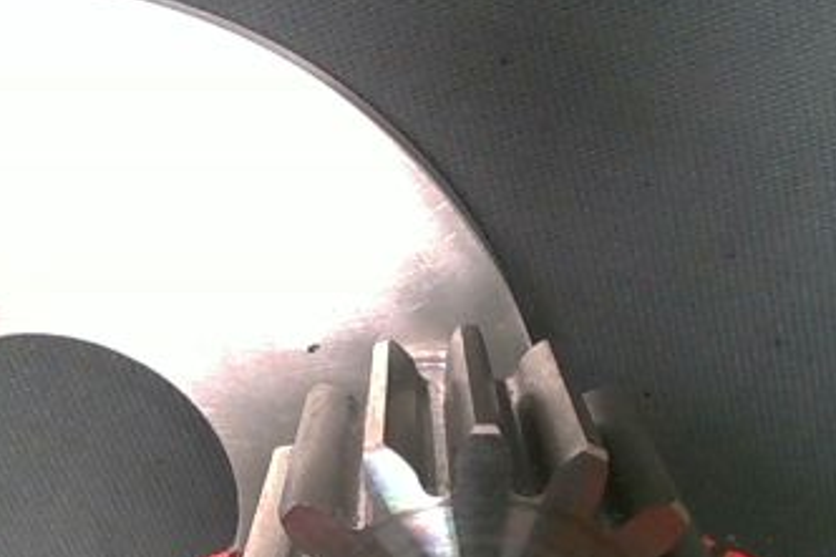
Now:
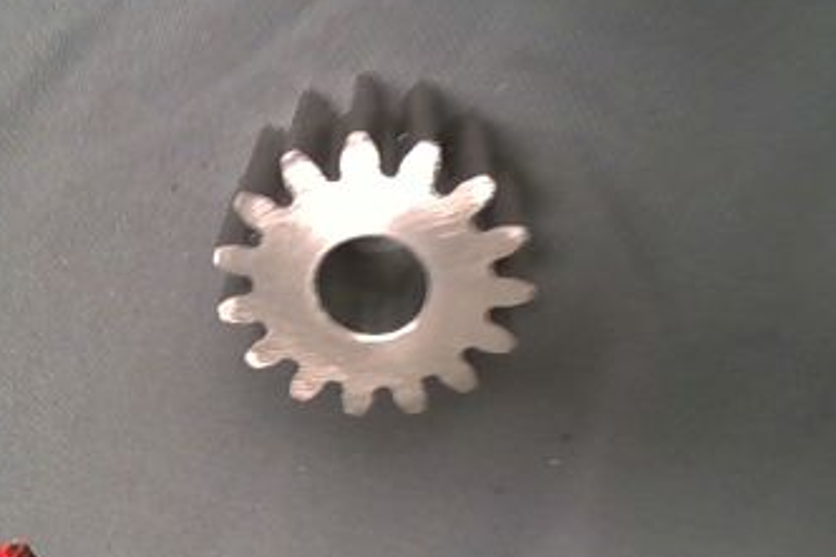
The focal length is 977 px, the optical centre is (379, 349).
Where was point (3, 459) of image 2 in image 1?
out of view
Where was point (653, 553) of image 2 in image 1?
out of view
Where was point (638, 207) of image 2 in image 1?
out of view
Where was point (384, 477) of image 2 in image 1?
out of view
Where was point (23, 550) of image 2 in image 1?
on the gripper
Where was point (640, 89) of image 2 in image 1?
out of view
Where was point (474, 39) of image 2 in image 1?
out of view
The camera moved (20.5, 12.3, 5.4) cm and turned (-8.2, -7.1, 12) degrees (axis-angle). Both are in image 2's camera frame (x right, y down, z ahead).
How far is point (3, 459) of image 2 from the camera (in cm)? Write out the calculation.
Same point in image 1: out of view, so can't triangulate
Depth by eye ≈ 17.4 cm
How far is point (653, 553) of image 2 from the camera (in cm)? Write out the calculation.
Same point in image 1: out of view, so can't triangulate
Depth by eye ≈ 18.1 cm
